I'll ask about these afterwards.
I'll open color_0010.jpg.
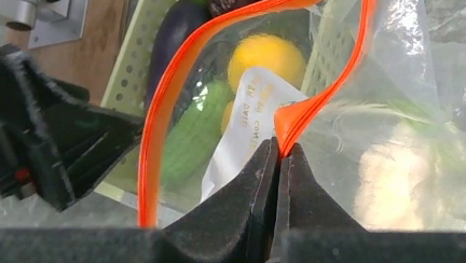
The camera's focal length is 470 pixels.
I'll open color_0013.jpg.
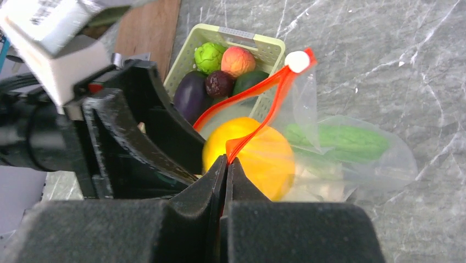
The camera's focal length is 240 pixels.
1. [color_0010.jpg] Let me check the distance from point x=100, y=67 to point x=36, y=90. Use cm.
About 33.2 cm.
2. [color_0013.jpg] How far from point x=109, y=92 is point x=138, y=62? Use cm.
About 5.8 cm.
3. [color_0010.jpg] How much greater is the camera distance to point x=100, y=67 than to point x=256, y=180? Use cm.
About 48.4 cm.
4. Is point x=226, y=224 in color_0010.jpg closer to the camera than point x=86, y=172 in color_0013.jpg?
Yep.
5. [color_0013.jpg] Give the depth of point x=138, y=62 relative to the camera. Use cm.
About 18.5 cm.
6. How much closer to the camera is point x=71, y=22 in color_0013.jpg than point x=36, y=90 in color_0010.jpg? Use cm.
15.4 cm.
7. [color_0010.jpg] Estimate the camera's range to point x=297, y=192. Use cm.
About 9.9 cm.
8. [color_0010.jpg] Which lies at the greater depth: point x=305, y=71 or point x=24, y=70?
Point x=305, y=71.
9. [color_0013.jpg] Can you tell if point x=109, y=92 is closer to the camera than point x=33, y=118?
Yep.
